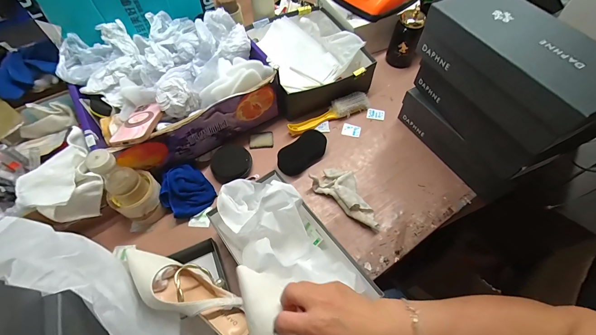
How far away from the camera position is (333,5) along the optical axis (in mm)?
810

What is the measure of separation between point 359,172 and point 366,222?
12.4cm

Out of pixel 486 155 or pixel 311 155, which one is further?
pixel 311 155

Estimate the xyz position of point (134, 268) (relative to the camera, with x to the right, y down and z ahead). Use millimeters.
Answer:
(-280, 173, 475)

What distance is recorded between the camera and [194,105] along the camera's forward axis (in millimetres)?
593

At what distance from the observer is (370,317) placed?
0.305 metres

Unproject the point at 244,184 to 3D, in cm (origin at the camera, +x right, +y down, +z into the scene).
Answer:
(-10.0, 3.1, 52.2)

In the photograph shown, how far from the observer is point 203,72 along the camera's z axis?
0.583 m

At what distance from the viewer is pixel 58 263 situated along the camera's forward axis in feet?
1.227

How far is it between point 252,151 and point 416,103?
1.325 ft

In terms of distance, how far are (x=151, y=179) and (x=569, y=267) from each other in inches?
50.24

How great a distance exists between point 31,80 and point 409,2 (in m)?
0.975

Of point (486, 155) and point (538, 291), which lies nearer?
point (486, 155)

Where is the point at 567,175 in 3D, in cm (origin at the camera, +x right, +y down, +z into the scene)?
(73.1, 2.1, 75.4)

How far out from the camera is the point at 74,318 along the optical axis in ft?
1.143

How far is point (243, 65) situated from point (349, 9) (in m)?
0.400

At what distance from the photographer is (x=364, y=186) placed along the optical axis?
623 mm

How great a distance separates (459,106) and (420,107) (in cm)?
11.3

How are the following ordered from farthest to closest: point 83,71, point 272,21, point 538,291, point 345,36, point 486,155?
point 538,291, point 272,21, point 345,36, point 83,71, point 486,155

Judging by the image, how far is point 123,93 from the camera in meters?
0.599

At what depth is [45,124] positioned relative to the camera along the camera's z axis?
0.628 m

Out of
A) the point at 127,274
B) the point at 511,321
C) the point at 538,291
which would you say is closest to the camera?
the point at 511,321

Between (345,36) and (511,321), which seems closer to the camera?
(511,321)
